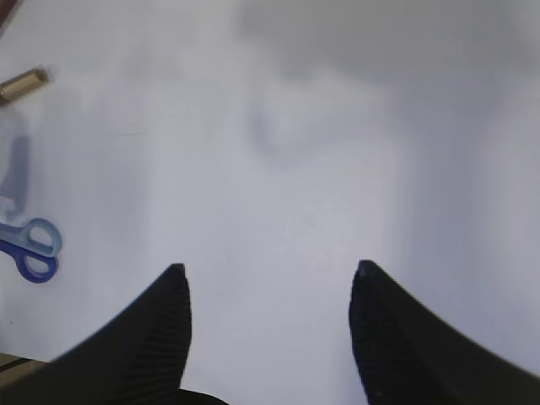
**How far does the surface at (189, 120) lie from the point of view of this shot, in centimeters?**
29.9 cm

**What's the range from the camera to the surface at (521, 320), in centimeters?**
28.3 cm

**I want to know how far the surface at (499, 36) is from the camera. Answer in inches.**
9.9 in

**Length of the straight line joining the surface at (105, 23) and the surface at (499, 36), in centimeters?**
26.0 cm

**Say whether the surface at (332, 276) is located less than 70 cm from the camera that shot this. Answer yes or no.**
Yes

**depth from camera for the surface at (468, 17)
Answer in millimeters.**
252 mm

